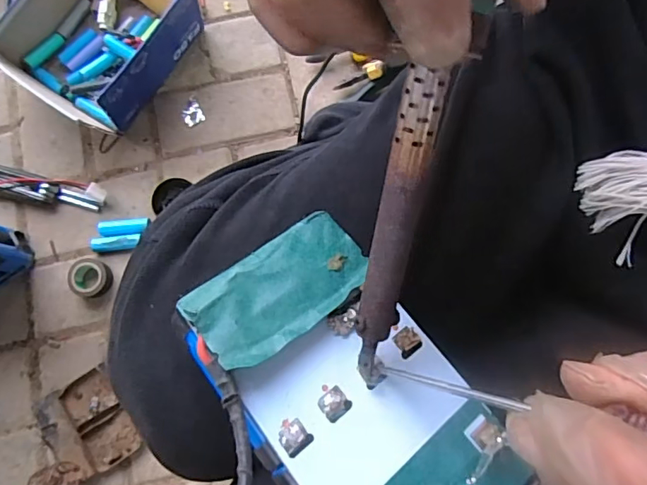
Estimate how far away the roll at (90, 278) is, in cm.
64.3
